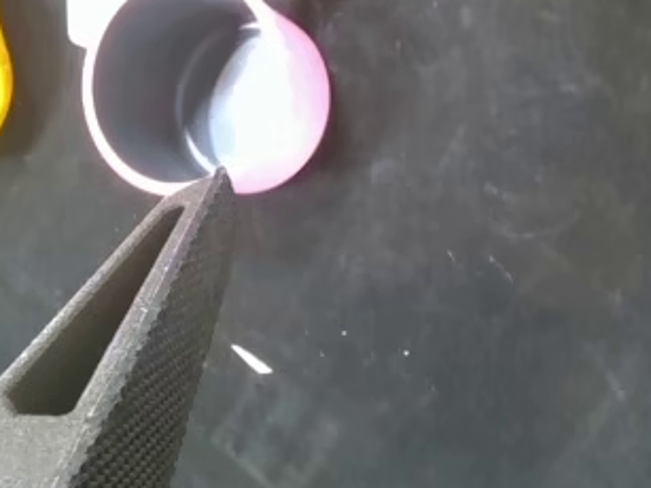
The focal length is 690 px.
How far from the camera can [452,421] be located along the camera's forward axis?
0.933ft

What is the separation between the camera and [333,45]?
303 mm

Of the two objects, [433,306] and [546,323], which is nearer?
[546,323]

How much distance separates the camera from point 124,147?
295 mm

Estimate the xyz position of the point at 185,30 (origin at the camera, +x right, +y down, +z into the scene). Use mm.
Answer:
(-61, -95, 319)

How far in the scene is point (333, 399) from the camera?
0.308 metres

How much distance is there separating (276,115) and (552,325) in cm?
15.2

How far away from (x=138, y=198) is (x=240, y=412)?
11.3 cm

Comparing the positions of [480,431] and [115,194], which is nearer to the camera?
[480,431]

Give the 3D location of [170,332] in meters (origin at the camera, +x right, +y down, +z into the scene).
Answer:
(-0.023, 0.013, 0.109)

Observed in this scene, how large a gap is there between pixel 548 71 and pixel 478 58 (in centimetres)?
2.9

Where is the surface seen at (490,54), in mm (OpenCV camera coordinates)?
(67, -77, 273)

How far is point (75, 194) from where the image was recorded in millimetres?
365

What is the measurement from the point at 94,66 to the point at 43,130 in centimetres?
9.9

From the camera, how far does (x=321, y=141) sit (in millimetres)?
307

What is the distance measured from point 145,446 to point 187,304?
0.025 m

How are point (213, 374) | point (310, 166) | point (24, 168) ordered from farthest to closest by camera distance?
1. point (24, 168)
2. point (213, 374)
3. point (310, 166)

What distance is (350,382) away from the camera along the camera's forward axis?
0.304 m

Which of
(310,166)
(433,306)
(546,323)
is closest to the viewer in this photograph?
(546,323)

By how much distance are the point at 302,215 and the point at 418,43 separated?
9.0cm

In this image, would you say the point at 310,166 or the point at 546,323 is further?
the point at 310,166

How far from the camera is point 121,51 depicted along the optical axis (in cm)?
29.7

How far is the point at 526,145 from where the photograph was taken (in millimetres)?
268
